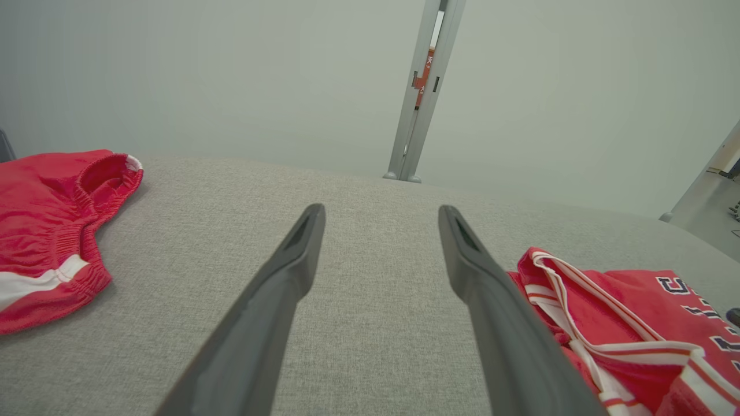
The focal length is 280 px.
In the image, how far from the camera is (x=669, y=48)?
2.106ft

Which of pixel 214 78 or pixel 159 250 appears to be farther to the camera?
pixel 214 78

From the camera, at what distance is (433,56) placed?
2.085ft

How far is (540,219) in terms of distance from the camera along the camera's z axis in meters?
0.411

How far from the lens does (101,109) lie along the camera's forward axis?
25.58 inches

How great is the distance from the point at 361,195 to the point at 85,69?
73.4cm

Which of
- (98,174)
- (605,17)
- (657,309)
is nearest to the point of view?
(657,309)

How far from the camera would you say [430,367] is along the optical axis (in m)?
0.193

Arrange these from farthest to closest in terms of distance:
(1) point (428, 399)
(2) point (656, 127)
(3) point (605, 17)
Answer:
(2) point (656, 127)
(3) point (605, 17)
(1) point (428, 399)

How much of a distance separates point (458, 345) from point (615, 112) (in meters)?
0.843

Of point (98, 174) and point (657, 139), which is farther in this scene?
point (657, 139)

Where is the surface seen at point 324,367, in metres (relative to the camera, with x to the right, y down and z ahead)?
(-0.029, 0.110, 0.182)

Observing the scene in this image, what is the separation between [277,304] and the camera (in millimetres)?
67

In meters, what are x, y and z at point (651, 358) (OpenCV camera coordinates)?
(0.180, 0.102, 0.170)

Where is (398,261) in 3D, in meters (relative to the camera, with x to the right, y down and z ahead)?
(0.028, 0.060, 0.274)

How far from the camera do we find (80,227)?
0.221 m

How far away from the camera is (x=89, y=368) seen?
6.18 inches

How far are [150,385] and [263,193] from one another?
0.216 m

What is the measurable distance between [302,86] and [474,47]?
0.399 metres

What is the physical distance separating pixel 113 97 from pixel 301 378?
81.0cm

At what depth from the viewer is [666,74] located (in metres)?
0.674

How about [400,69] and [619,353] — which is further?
[400,69]

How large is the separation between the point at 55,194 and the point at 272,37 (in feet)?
1.600
